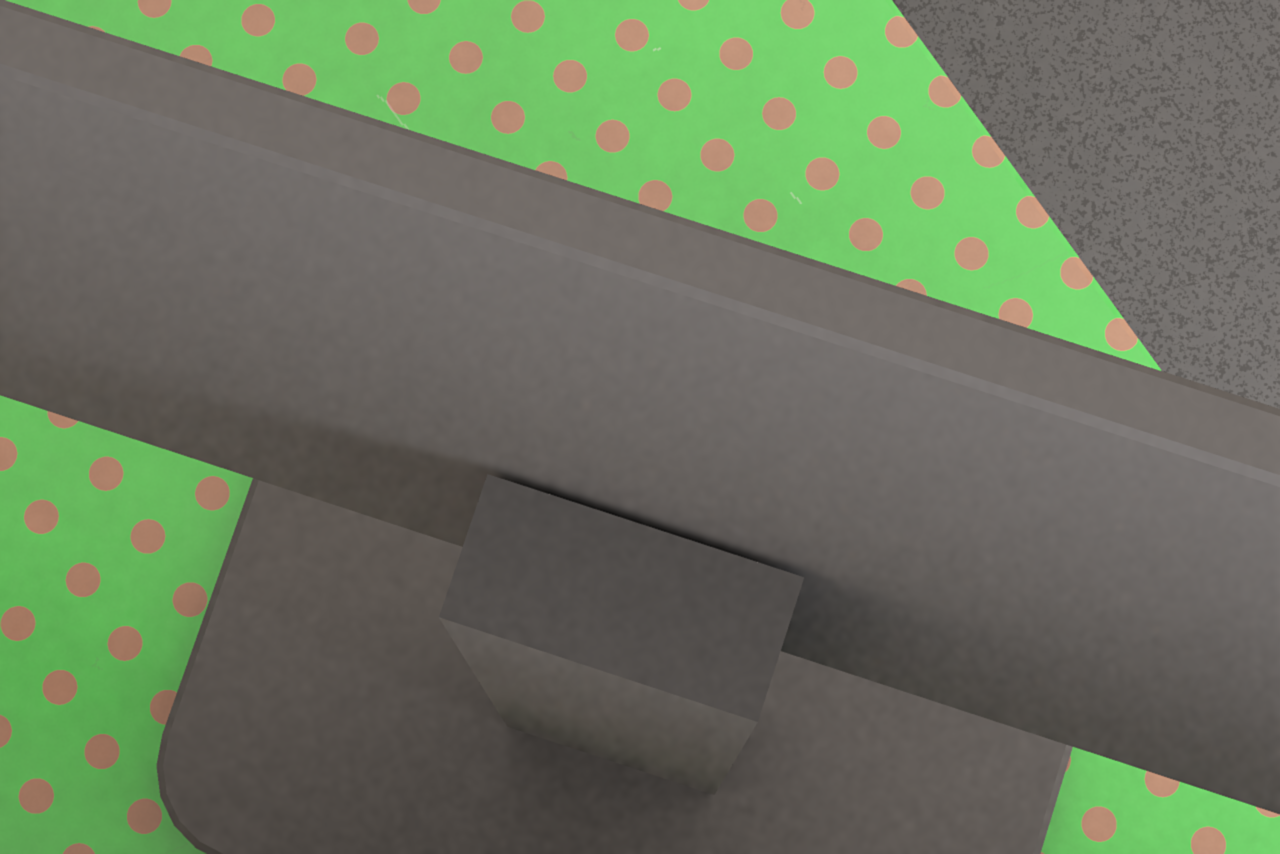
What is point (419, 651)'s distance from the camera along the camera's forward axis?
0.763 m

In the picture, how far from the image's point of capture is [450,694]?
762 millimetres

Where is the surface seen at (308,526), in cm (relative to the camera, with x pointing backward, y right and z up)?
(-76.9, -8.5, -2.5)

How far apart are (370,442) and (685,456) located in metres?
0.110

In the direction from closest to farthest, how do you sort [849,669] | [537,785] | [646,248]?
[646,248] → [849,669] → [537,785]

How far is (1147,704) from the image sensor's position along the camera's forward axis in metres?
0.523

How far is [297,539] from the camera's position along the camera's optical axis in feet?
2.520

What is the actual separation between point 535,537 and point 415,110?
0.320 metres

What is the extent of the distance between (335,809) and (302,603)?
53mm

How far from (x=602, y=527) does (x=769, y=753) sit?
0.898 feet

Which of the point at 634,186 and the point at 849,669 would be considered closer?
the point at 849,669

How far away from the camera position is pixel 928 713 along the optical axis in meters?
0.761

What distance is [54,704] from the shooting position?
77.1 centimetres

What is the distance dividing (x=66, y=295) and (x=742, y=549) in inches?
4.64

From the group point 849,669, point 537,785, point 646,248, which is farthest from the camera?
point 537,785

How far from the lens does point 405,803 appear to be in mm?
757

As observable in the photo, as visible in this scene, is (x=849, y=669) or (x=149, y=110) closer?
(x=149, y=110)

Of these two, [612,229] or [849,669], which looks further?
[849,669]

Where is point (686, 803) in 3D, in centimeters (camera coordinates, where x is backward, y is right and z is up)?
(-75.7, 1.2, -9.5)

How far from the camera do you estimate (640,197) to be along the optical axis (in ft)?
2.602

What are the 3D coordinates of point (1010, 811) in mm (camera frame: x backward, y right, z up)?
(-757, 93, -97)

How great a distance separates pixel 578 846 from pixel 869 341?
0.455m

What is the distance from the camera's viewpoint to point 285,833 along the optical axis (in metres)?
0.756
